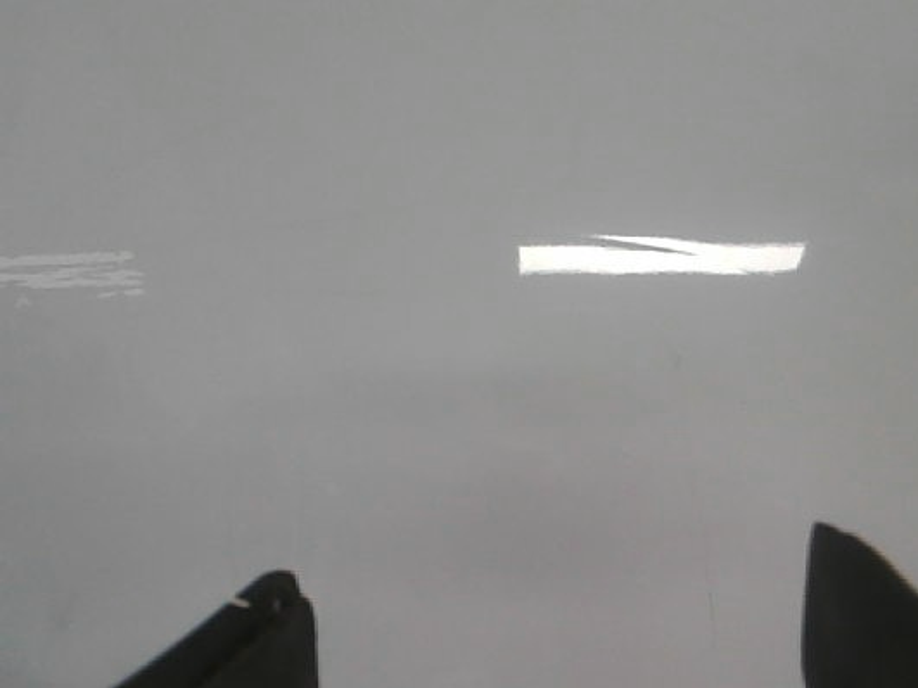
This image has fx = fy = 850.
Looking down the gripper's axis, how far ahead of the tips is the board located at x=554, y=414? approximately 0.272m
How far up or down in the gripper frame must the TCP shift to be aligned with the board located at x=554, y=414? down by 0.078m
